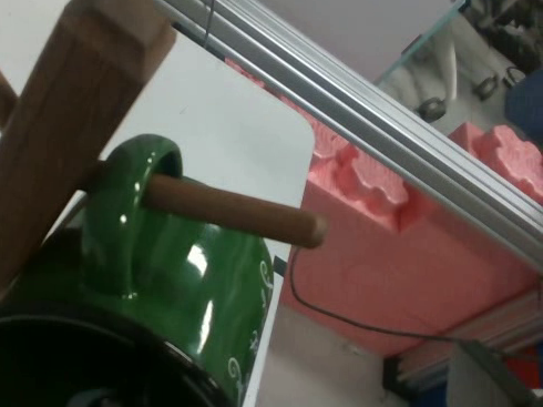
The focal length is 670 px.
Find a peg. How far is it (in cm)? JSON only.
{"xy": [232, 210], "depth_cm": 17.0}
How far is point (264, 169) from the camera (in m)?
0.64
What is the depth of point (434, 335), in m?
1.30
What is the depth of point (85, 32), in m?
0.15
